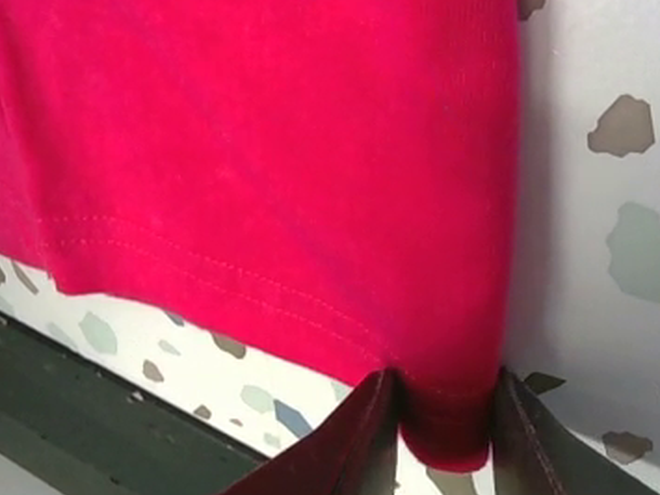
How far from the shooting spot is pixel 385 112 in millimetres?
117

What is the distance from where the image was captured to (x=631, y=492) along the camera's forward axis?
3.06 inches

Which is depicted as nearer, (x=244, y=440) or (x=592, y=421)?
(x=592, y=421)

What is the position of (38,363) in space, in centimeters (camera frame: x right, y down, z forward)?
(-10.6, 4.3, 28.5)

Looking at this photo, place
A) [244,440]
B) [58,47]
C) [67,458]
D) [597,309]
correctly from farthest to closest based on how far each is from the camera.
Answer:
[67,458] → [244,440] → [58,47] → [597,309]

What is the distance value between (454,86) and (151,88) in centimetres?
7.1

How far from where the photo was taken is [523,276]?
127 mm

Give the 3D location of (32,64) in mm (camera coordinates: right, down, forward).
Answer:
(-62, -39, 169)

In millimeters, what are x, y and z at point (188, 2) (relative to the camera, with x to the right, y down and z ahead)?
(-24, -42, 133)

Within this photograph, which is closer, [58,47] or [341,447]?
[341,447]

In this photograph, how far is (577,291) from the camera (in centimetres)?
12.1

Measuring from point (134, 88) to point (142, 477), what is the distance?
7.08 inches

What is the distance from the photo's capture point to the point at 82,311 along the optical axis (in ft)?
0.801

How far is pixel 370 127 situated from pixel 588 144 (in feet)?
0.115

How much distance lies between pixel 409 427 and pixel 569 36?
87 millimetres

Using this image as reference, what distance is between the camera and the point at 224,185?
0.510ft

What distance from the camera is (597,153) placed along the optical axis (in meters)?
0.105

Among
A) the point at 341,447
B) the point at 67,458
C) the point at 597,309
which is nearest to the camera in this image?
the point at 341,447

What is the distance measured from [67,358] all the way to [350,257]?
163 mm

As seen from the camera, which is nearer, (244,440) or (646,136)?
(646,136)

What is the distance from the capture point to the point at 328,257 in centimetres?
14.4

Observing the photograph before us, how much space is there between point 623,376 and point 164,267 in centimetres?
10.8

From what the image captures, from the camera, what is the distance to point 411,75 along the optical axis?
0.110 m
